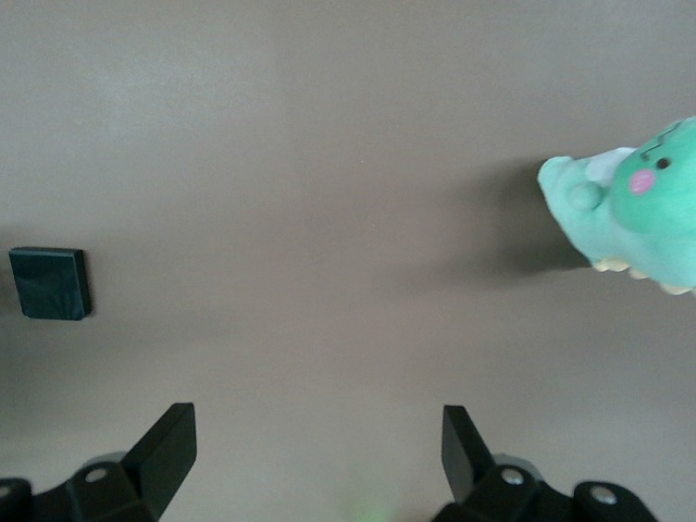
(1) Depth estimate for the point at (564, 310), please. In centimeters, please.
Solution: 49.6 centimeters
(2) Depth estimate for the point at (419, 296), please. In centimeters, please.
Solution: 49.2 centimeters
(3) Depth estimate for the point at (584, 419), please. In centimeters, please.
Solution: 54.5 centimeters
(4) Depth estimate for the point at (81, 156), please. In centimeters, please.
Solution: 44.3 centimeters
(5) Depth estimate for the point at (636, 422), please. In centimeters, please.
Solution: 54.5 centimeters
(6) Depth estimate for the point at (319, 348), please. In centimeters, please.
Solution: 51.5 centimeters
